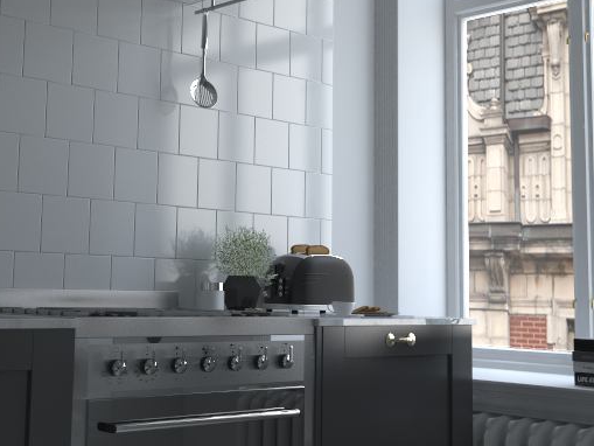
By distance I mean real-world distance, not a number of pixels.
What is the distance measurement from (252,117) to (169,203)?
1.57ft

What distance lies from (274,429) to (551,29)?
2007 mm

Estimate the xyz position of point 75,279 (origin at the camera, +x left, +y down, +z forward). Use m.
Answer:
(0.65, 0.17, 3.01)

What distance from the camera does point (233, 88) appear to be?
349 centimetres

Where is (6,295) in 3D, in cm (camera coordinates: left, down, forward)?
(80, 20, 283)

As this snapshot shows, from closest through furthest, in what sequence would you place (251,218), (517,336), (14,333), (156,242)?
(14,333) < (156,242) < (251,218) < (517,336)

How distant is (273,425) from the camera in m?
2.72

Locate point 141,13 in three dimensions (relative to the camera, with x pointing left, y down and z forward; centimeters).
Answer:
(49, -66, 322)

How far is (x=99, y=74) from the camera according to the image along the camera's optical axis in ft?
10.2

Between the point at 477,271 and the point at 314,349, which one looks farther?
the point at 477,271

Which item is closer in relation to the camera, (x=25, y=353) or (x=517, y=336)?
(x=25, y=353)

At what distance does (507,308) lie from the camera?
4.00 metres

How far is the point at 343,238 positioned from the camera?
12.7ft

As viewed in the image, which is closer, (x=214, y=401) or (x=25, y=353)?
(x=25, y=353)

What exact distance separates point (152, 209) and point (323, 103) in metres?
0.90

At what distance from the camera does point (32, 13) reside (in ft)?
9.61

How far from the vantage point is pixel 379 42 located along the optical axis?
403 cm

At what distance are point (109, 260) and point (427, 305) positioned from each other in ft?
4.74

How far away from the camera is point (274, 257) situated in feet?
11.8

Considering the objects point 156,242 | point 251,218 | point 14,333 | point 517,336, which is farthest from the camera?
point 517,336

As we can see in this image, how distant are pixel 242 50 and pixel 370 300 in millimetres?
1083

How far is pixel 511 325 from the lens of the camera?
157 inches

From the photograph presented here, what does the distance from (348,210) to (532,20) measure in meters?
1.01
